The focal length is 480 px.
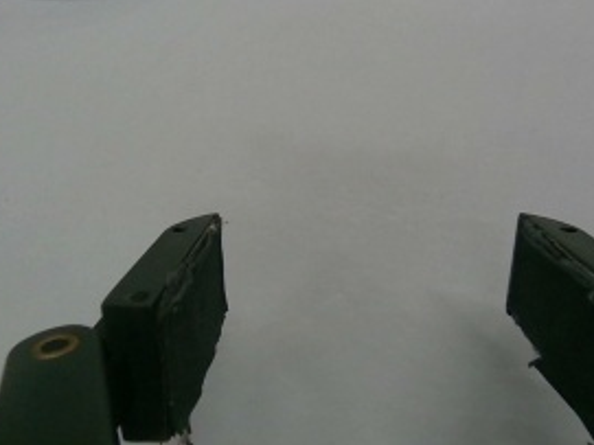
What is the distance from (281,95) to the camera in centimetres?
17.1

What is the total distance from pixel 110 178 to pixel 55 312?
46mm

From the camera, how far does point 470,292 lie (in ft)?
0.405

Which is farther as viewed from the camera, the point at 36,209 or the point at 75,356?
the point at 36,209

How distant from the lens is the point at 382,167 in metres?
0.149

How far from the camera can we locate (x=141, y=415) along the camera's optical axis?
0.068 metres

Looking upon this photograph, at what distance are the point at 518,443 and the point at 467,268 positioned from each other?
4.4 centimetres

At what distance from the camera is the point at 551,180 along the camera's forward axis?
0.140 m

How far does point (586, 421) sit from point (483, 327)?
47mm

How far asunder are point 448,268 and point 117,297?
89 millimetres

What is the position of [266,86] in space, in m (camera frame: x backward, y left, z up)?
(-0.174, 0.011, 0.050)

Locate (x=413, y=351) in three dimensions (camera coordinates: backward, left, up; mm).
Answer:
(-116, -29, -32)

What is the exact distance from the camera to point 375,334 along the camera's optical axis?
12.0cm

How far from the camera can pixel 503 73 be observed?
16.8 centimetres

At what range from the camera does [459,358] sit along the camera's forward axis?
11.4 cm

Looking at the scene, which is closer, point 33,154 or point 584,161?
point 584,161

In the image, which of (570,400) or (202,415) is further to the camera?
(202,415)

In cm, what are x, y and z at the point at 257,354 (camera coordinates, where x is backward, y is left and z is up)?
(-12.0, 1.0, -3.3)

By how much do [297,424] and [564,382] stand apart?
0.193ft

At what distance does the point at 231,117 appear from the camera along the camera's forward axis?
6.57 inches

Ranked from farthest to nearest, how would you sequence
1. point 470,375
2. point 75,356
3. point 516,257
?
point 470,375 → point 516,257 → point 75,356

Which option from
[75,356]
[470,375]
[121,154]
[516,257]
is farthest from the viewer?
[121,154]

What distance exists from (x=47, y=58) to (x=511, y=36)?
184 mm
